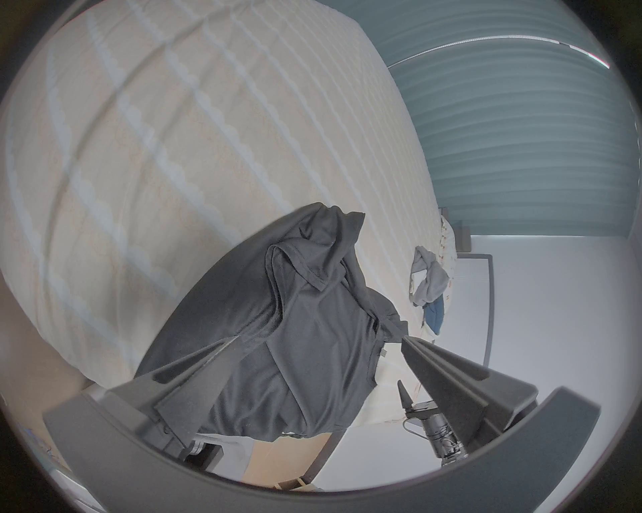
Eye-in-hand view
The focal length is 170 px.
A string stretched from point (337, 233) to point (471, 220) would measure 1956 mm.
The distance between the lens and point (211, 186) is 149 mm.
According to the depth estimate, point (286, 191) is 214 mm from the camera.
